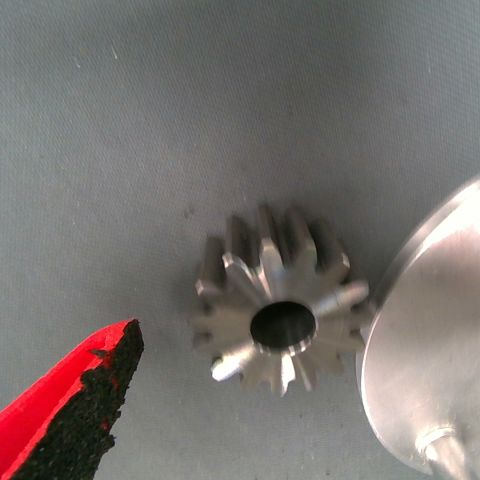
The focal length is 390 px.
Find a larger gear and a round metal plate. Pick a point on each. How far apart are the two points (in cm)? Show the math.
Larger gear: pixel (280, 290), depth ≈ 8.7 cm
Round metal plate: pixel (449, 295), depth ≈ 11.7 cm
Gap in the image plane ≈ 5.0 cm
Depth gap = 11.7 - 8.7 = 3.0 cm
Straight-line distance = sqrt(gap in the image plane^2 + depth gap^2) = sqrt(5.0^2 + 3.0^2) = 5.8 cm
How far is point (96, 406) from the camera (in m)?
0.074
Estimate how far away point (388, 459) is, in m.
0.160
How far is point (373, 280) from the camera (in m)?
0.119
